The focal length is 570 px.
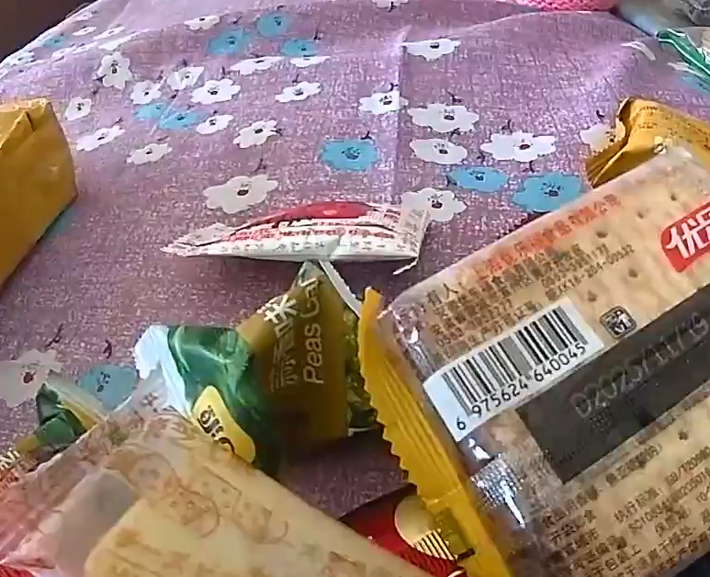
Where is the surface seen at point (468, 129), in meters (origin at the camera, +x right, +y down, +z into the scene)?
(0.043, -0.064, 0.214)

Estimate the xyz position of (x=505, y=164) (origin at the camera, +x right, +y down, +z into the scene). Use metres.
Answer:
(0.052, -0.045, 0.195)

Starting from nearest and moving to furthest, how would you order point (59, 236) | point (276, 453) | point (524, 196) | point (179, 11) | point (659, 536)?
point (659, 536) → point (276, 453) → point (524, 196) → point (59, 236) → point (179, 11)

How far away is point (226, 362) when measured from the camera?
0.104 m

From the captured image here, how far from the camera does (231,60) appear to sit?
280mm

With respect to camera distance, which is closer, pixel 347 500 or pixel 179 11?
pixel 347 500

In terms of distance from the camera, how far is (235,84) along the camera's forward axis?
10.44 inches

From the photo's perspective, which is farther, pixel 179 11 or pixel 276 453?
pixel 179 11

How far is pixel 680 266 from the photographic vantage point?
3.61 inches

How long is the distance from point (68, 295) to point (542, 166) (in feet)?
0.552

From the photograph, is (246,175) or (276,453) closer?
(276,453)

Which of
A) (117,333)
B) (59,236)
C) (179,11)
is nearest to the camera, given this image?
(117,333)

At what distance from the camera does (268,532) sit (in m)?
0.079

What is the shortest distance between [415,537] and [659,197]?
8.1 centimetres

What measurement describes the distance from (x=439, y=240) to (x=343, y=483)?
0.082m

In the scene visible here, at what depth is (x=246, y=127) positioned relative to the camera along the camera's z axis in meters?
0.232

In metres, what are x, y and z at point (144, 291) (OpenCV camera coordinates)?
(-0.066, -0.001, 0.170)

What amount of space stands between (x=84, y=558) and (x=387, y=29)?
0.288 metres

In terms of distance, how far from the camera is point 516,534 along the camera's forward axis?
0.079 metres

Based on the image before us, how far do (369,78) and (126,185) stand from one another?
115mm

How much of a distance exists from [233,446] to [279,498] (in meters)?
0.017

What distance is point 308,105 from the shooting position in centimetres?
23.8

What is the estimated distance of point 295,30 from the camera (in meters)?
0.293
